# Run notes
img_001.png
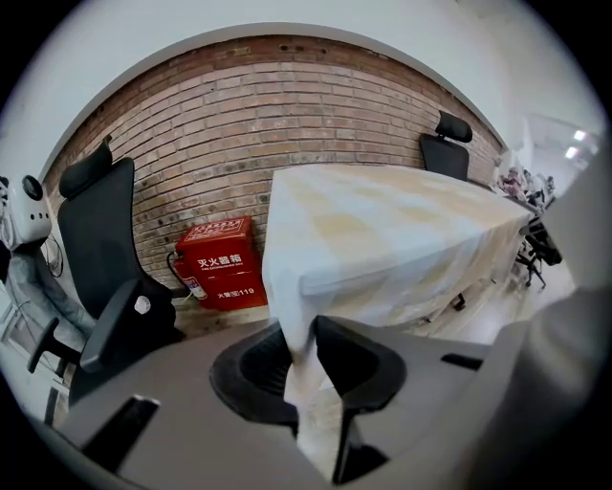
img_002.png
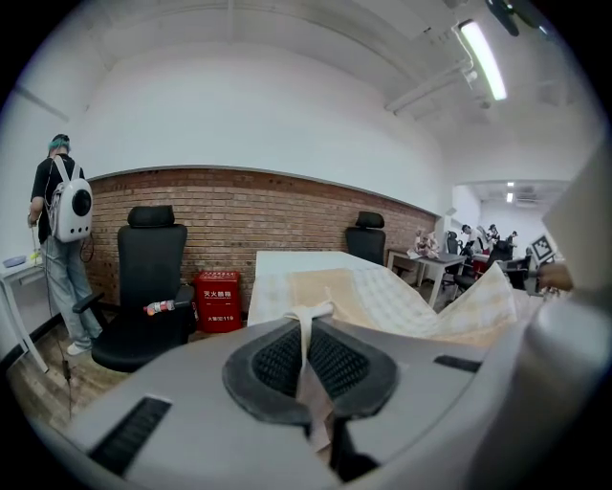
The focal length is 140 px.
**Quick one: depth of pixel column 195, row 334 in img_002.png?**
I'd say 100.9 centimetres.

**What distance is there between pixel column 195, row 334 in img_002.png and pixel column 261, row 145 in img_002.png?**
Roughly 178.0 centimetres in a straight line.

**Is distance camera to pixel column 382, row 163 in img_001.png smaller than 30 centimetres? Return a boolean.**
False

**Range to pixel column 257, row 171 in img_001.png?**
That's 65.6 centimetres.

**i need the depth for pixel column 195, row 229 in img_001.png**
Around 66.8 centimetres.

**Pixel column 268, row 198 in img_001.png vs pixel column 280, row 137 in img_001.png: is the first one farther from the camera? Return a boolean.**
True

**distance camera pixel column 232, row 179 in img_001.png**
It's roughly 64.5 centimetres from the lens.

